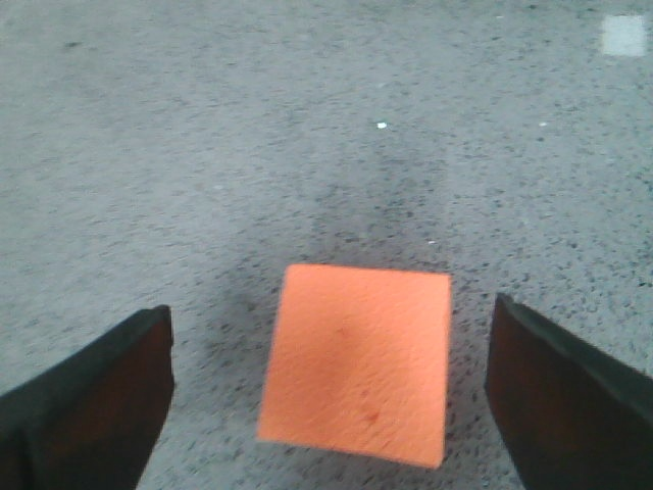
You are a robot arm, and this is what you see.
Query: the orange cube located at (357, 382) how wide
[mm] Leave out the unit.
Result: 59
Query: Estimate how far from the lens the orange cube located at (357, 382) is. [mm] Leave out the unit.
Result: 164
